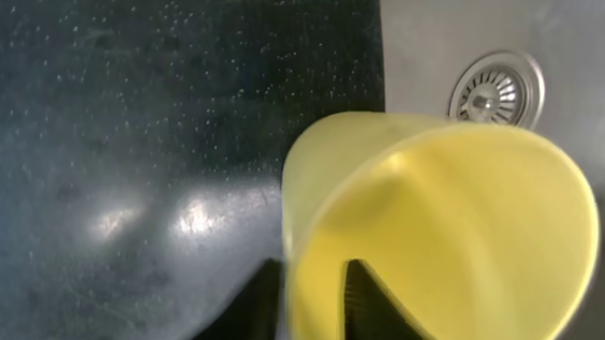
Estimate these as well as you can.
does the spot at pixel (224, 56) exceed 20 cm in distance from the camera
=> no
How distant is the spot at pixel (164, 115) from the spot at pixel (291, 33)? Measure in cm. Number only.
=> 5.8
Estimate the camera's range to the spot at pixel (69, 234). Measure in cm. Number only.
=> 13.4
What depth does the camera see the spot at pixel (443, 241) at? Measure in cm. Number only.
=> 13.0
